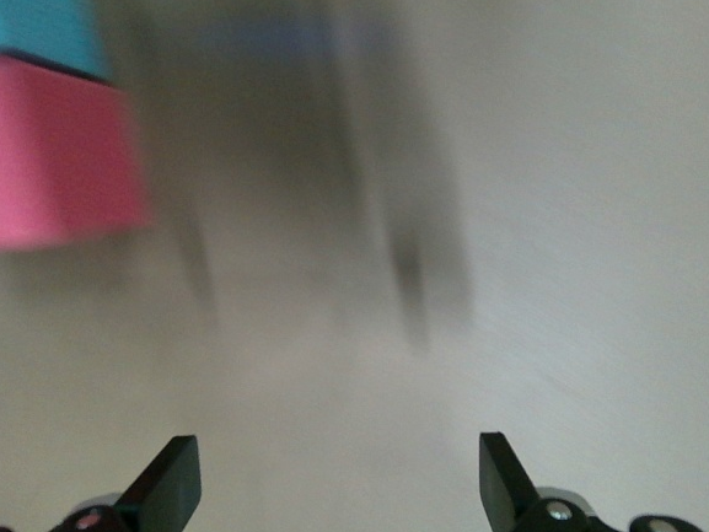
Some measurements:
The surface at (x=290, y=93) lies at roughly 8 inches from the camera.
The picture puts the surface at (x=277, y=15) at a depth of 7 inches.
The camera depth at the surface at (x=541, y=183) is 8 inches.
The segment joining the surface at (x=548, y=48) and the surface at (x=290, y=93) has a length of 4 inches.
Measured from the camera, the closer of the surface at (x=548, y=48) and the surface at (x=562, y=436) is the surface at (x=548, y=48).
